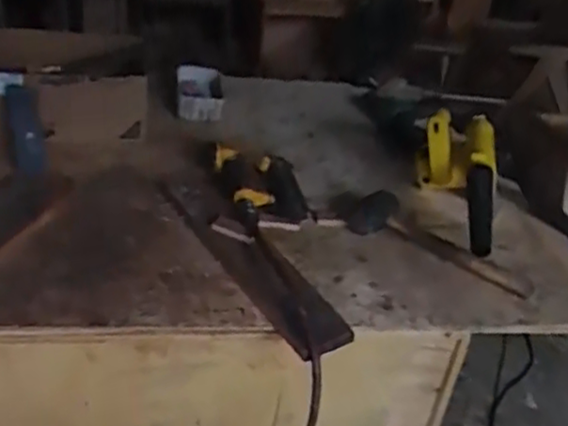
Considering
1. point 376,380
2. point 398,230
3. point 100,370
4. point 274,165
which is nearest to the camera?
point 100,370

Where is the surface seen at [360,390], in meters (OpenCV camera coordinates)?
(0.123, 0.285, 1.117)

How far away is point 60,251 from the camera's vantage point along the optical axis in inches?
42.10

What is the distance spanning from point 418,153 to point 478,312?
40.2 centimetres

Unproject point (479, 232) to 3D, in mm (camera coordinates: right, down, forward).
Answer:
(315, 32, 1124)

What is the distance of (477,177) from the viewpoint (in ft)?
4.019

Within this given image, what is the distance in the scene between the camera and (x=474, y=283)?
1.130 metres

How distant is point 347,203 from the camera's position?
1309 mm

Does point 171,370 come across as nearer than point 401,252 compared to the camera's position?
Yes

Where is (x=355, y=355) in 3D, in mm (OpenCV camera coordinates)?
(108, 213, 1046)

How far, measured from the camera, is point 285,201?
1355 millimetres

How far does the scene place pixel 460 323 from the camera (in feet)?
3.492

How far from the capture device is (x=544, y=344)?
2249mm

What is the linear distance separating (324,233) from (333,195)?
0.543 ft

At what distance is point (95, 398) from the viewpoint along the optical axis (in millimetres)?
1051

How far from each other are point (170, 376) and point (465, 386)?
126.6 centimetres

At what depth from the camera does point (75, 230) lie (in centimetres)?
110.3

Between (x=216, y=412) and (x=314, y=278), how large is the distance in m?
0.267

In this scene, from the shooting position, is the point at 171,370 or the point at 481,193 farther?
the point at 481,193

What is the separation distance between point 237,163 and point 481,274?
1.625 ft

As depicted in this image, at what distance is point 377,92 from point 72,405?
3.814 ft

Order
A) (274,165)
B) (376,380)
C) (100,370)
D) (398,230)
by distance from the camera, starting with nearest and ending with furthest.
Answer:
1. (100,370)
2. (376,380)
3. (398,230)
4. (274,165)

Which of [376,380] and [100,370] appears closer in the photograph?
[100,370]
